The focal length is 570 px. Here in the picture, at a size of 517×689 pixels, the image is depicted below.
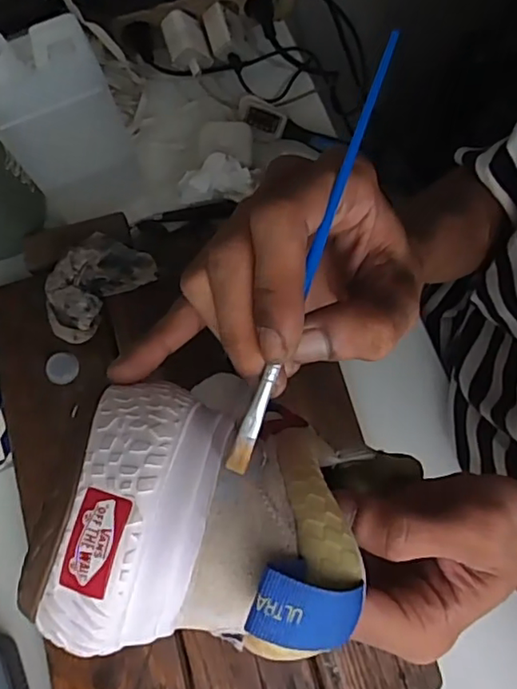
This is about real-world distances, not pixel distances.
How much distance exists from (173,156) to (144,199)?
5.7 cm

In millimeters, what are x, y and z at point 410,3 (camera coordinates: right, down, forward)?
(259, -582, 929)

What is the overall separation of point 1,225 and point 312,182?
0.408 m

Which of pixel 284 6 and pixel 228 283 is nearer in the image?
pixel 228 283

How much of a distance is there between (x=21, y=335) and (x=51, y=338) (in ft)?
0.097

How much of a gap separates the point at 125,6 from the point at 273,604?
575mm

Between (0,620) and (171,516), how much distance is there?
0.412m

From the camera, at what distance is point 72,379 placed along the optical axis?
19.32 inches

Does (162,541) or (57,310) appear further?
(57,310)

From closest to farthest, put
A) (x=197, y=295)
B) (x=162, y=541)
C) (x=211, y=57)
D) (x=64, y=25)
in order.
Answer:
1. (x=162, y=541)
2. (x=197, y=295)
3. (x=64, y=25)
4. (x=211, y=57)

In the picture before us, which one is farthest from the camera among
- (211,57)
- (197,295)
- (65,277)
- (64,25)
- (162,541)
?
(211,57)

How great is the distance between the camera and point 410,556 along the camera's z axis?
0.708 feet

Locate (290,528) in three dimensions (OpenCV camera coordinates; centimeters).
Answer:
(1.1, 6.1, 19.4)

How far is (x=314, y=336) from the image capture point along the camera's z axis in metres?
0.194

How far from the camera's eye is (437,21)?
0.953 meters

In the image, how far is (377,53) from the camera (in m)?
0.972

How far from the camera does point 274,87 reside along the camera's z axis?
602 mm

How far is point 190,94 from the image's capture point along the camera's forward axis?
583mm

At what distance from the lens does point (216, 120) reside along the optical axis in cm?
58.1

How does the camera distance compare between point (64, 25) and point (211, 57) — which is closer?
point (64, 25)

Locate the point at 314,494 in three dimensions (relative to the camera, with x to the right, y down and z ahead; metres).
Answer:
(0.020, 0.053, 0.204)

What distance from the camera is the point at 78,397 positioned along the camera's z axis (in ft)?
1.615

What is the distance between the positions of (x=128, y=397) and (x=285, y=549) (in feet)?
0.244
